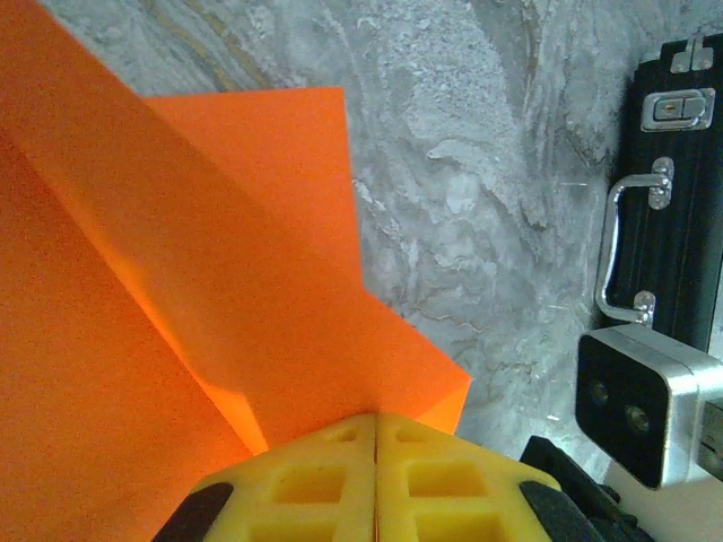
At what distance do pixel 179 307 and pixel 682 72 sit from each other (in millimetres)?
366

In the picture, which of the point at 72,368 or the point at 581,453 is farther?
the point at 581,453

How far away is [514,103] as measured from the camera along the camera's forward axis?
19.1cm

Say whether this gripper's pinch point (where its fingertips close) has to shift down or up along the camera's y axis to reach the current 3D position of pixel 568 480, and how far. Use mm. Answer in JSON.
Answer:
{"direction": "down", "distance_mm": 47}

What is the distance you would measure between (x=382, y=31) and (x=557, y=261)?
0.186 m

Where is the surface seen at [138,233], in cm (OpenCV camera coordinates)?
(-3.3, -0.6, 6.4)

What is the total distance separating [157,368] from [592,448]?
42.5cm

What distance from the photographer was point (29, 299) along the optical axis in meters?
0.067

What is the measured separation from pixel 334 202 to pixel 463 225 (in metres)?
0.074

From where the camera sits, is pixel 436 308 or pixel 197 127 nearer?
pixel 197 127

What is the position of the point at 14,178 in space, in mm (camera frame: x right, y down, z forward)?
(-51, -13, 64)

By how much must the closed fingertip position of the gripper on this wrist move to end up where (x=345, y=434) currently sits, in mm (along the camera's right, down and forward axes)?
(-5, -5, -12)

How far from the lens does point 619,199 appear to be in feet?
1.057

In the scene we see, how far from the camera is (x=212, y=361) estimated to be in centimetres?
7.1

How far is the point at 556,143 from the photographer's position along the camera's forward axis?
235 mm

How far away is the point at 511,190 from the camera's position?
0.199 m

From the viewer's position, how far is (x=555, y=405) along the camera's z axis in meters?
0.293

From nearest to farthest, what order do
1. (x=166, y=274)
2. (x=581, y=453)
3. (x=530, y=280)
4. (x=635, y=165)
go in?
(x=166, y=274), (x=530, y=280), (x=635, y=165), (x=581, y=453)

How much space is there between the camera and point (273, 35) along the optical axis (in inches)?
3.80

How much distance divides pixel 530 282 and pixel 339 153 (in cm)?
15.5

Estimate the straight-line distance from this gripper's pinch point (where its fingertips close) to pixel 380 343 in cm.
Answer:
2.0

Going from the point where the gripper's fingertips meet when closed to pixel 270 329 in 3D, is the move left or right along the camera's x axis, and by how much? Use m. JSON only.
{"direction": "left", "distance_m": 0.017}

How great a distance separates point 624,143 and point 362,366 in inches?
13.01

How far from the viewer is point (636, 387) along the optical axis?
140 mm

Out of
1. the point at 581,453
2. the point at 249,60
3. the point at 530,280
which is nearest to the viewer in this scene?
the point at 249,60

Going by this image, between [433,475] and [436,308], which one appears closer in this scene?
[433,475]

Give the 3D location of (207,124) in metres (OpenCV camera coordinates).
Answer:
(-0.031, -0.029, 0.086)
